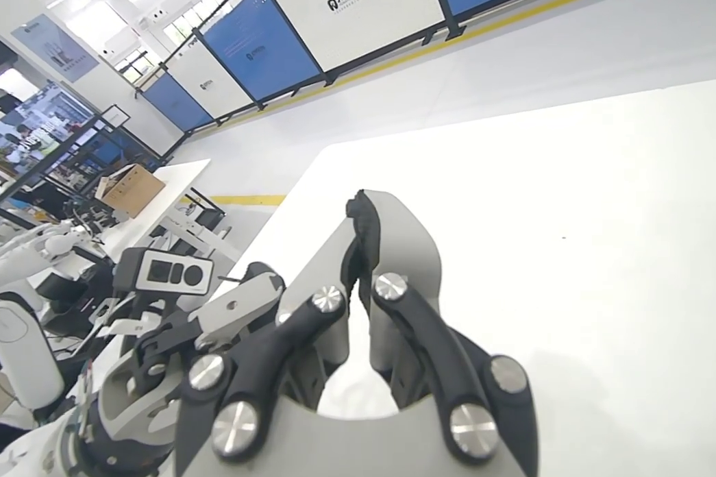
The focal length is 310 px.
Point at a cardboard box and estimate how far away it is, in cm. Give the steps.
Pixel: (131, 188)
Endpoints: (113, 207), (143, 168)
Size in the image = √((143 − 113)² + (207 − 168)²) = 49 px
True size ≈ 22.1 cm
Distance = focal length × true size ÷ size in the image = 310 × 22.1 ÷ 49 = 139.8 cm
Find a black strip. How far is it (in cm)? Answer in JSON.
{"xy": [453, 27], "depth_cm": 231.2}
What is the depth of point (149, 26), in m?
4.231
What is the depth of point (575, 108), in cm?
41.3
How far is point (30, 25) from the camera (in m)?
3.412
